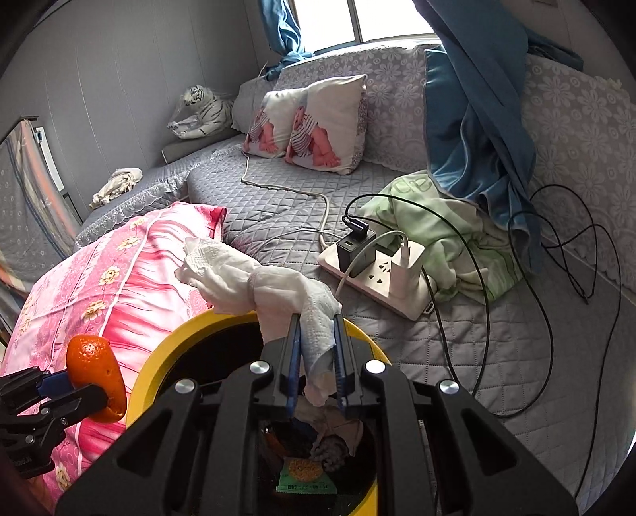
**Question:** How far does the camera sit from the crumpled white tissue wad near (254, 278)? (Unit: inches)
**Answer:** about 5.5 in

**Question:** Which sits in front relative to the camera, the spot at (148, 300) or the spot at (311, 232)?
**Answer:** the spot at (148, 300)

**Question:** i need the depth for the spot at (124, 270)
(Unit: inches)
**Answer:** about 12.1 in

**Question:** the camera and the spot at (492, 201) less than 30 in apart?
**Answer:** yes

